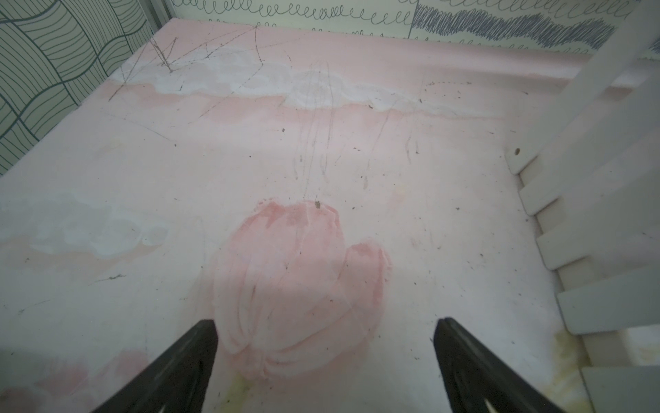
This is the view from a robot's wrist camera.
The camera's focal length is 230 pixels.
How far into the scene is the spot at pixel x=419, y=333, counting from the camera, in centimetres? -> It's 13.3 centimetres away.
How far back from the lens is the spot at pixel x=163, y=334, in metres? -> The camera is 0.130 metres from the spot at pixel x=163, y=334.
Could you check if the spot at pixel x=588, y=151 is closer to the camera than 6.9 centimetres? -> No
